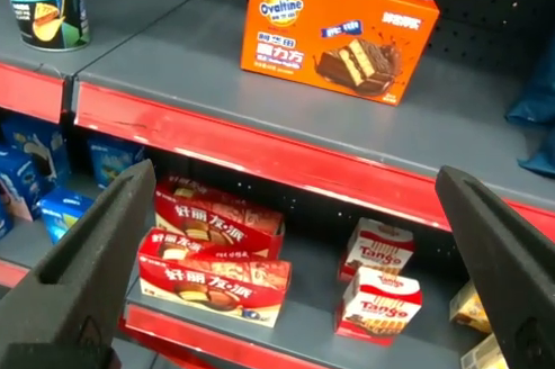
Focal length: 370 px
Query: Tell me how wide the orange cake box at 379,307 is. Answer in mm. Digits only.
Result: 113
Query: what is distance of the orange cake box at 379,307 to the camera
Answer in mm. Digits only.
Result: 573
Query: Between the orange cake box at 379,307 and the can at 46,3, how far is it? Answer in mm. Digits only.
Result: 572
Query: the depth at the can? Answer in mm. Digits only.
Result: 331
